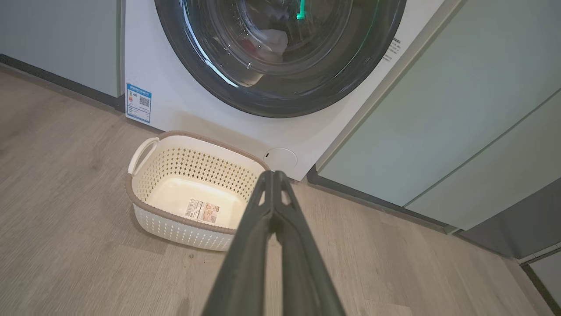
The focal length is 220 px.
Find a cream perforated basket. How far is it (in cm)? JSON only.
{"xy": [193, 176], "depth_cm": 61.3}
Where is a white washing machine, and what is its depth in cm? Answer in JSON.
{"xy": [254, 73], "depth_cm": 51.2}
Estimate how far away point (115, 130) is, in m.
0.642
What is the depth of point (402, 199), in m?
0.840
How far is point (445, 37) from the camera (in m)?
0.454
